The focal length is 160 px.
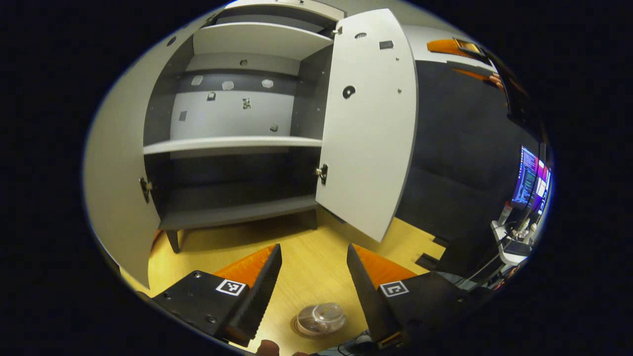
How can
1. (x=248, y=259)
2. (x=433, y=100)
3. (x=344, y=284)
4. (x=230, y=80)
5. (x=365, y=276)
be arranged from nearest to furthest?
1. (x=365, y=276)
2. (x=248, y=259)
3. (x=344, y=284)
4. (x=230, y=80)
5. (x=433, y=100)

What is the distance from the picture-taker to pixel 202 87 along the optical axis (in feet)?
1.180

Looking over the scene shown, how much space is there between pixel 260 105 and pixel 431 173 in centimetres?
109.0

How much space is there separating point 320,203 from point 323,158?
0.134m

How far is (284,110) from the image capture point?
0.572 m

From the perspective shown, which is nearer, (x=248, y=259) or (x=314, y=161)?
(x=248, y=259)

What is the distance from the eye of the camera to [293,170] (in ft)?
1.820

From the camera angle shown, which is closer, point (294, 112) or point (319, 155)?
point (319, 155)

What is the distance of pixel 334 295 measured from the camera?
9.60 inches

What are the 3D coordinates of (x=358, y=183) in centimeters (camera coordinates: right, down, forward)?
(8.5, 0.7, 30.8)

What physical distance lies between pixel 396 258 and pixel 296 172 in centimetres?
43.8

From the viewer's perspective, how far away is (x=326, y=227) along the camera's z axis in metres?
0.480

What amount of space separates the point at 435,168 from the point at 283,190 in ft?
3.204

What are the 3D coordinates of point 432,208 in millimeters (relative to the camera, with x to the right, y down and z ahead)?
(808, 219, 865)

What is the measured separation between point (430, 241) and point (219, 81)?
0.992 m

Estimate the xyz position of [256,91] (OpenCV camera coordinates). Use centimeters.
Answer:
(-22.5, -38.4, 48.0)

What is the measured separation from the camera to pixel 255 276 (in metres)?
0.083

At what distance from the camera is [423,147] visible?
2.944ft

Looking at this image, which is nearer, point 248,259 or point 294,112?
point 248,259

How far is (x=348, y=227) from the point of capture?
1.591 feet

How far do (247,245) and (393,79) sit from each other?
0.545m

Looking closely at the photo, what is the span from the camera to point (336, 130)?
0.349 meters

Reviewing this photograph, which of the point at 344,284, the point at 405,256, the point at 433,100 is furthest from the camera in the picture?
the point at 433,100
